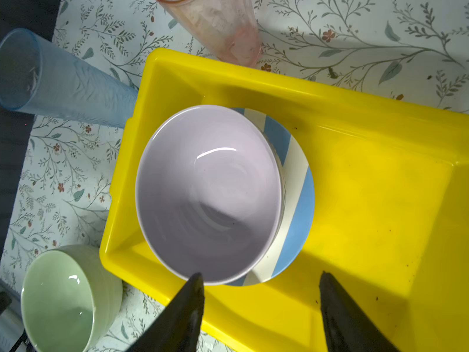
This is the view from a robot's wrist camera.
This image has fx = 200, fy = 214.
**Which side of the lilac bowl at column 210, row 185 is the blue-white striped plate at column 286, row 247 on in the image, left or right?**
right

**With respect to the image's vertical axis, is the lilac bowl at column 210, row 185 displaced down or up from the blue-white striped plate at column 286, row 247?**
up

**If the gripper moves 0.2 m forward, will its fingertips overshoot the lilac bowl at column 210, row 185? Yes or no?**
yes

